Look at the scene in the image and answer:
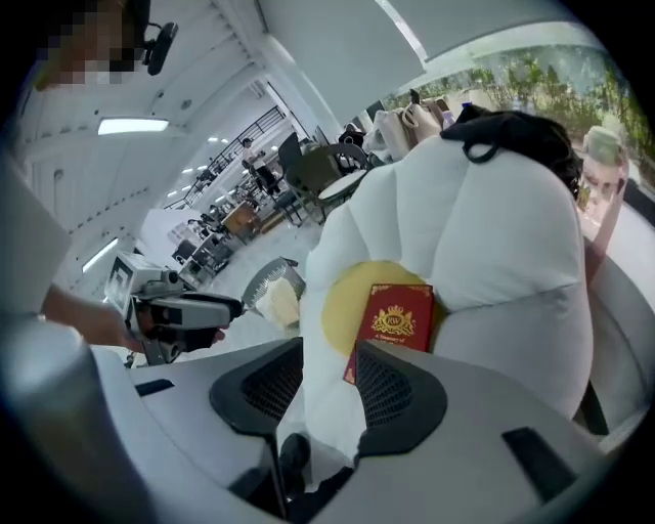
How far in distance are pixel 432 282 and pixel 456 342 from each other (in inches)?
6.19

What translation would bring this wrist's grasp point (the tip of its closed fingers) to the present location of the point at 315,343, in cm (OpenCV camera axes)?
(-3.9, 23.3, 40.4)

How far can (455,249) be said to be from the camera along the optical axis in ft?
0.787

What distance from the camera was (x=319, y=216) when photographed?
1790 mm

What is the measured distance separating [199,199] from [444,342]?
447.8 centimetres

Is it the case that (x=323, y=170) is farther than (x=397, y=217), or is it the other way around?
(x=323, y=170)

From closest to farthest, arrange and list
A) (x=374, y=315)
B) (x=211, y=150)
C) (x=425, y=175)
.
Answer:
(x=425, y=175)
(x=374, y=315)
(x=211, y=150)

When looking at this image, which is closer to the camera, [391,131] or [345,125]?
[391,131]

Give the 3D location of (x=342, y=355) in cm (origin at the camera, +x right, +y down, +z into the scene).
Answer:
(4.0, 27.5, 41.6)

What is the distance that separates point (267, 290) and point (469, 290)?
2.215ft

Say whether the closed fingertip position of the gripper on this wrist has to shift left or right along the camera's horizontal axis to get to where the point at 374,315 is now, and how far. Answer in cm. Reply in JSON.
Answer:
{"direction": "right", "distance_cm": 12.3}

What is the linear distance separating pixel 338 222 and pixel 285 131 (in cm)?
325.6

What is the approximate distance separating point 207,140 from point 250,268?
314.5 centimetres

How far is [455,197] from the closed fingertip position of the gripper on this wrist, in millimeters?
319

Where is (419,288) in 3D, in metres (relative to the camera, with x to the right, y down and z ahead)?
(0.219, 0.062, 0.343)

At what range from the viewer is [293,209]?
7.358ft

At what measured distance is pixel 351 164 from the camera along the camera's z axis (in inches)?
51.04

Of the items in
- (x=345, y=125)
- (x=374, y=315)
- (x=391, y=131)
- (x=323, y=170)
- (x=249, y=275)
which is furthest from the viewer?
(x=249, y=275)

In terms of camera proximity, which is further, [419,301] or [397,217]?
[397,217]

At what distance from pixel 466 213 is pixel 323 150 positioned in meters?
1.111

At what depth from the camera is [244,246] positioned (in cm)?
322.7

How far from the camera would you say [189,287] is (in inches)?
138.59

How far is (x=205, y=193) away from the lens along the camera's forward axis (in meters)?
2.826

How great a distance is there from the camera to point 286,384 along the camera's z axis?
80 mm

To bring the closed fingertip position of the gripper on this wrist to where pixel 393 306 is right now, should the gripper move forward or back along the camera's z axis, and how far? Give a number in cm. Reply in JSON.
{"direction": "forward", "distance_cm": 25.0}

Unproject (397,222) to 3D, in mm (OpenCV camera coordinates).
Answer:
(213, -124, 448)

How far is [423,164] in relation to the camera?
0.291m
